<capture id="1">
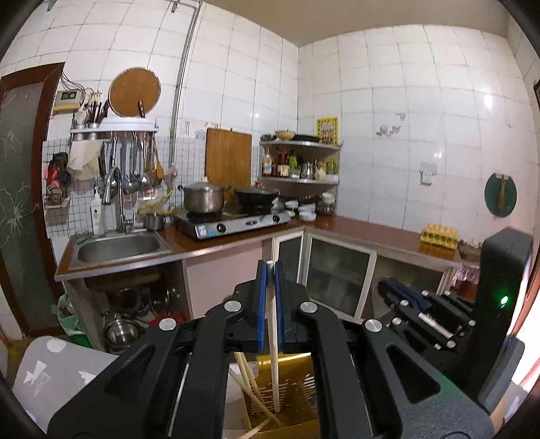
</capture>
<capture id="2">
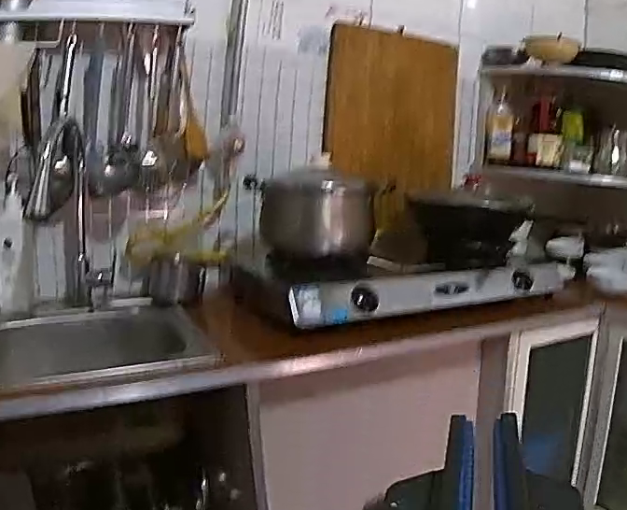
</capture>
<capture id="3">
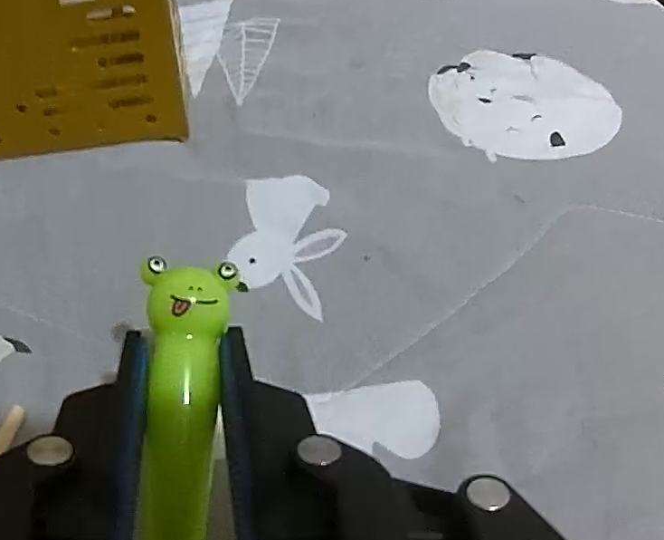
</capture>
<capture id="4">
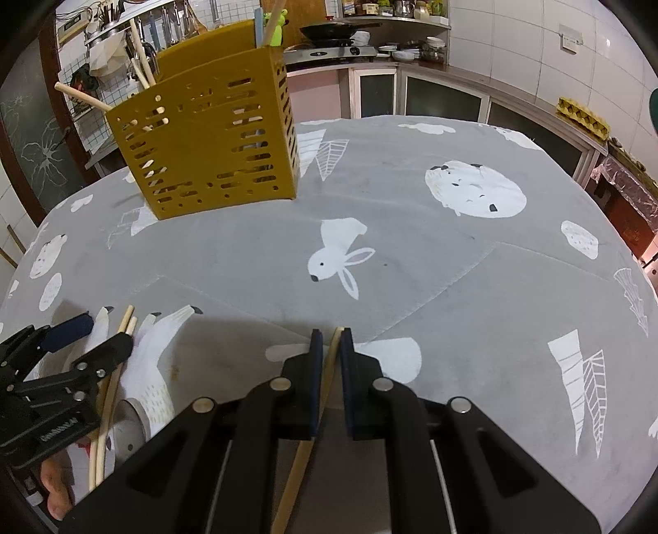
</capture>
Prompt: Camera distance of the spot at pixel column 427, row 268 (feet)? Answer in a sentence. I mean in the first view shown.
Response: The spot at pixel column 427, row 268 has a depth from the camera of 3.0 ft.

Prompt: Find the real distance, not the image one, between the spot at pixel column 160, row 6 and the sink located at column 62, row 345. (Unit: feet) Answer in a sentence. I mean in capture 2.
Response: The spot at pixel column 160, row 6 and the sink located at column 62, row 345 are 2.5 ft apart.

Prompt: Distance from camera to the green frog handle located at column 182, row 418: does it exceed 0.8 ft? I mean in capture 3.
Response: No

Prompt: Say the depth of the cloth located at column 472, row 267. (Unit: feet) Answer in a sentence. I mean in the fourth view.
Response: Relative to the camera, the cloth located at column 472, row 267 sits at a depth of 0.5 ft.

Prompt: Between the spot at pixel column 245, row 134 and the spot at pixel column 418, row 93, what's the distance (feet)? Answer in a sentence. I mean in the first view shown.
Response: The 3D distance between the spot at pixel column 245, row 134 and the spot at pixel column 418, row 93 comes to 5.1 ft.

